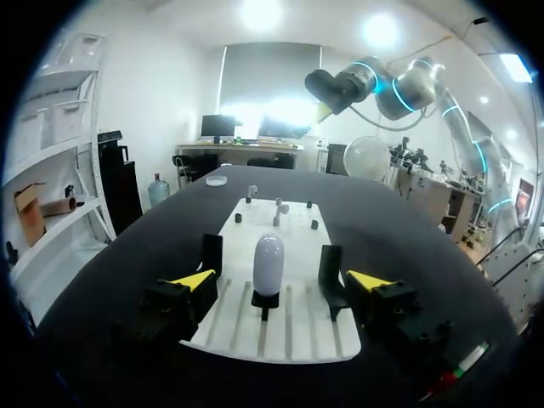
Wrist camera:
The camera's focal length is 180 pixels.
Give the depth of the white board relative to the camera. (in centimetres)
~12 cm
The spot at (184,121) or the spot at (323,343): which one is farther away from the camera?
The spot at (184,121)
Taking depth into account, what's the distance between the spot at (178,77) and the spot at (177,99)? (in centimetres)
~32 cm
